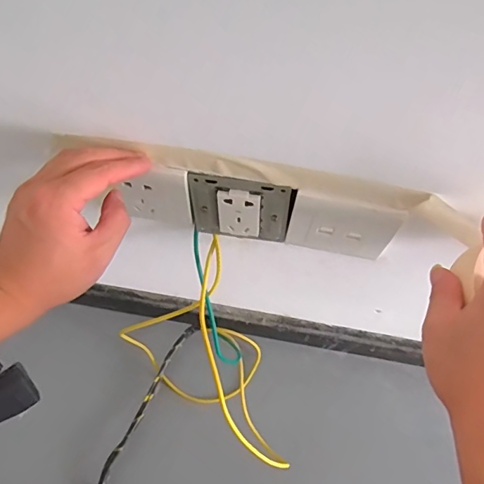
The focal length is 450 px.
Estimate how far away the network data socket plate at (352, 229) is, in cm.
38.0
